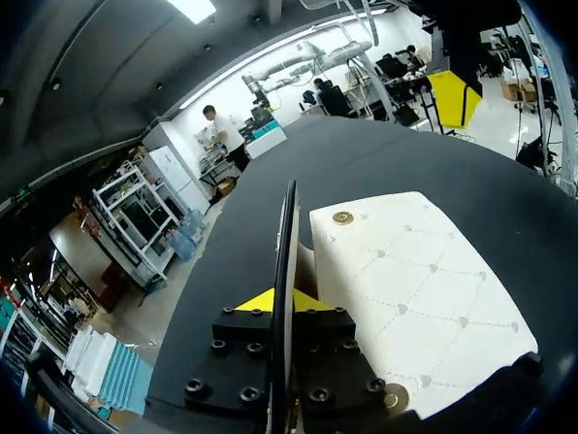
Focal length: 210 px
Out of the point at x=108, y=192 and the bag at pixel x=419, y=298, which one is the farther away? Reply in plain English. That's the point at x=108, y=192.
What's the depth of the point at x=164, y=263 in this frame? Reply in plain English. Roughly 3.10m from the viewpoint.
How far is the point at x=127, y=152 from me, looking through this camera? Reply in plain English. Close to 3.99m.
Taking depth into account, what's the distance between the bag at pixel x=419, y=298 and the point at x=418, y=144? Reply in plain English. Estimated: 0.41m.
